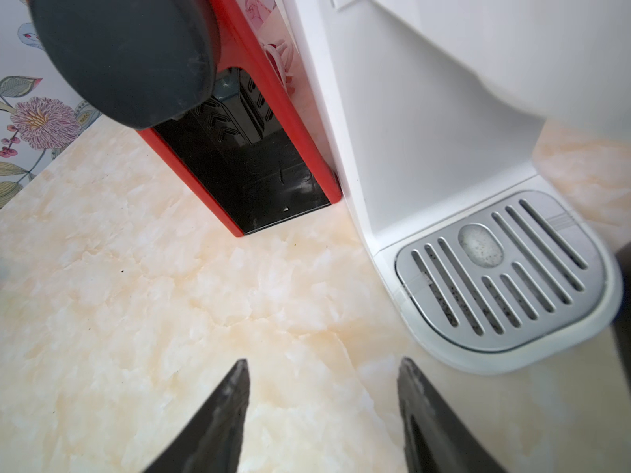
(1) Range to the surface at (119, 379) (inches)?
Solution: 9.1 in
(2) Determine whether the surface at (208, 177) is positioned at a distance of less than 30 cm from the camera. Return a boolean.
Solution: true
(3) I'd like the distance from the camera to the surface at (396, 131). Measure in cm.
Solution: 11.6 cm
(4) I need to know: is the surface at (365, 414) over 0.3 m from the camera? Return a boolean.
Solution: false
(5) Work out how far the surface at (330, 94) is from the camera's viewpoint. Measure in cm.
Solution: 9.8 cm
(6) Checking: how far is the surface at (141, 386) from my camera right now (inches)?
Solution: 8.7 in
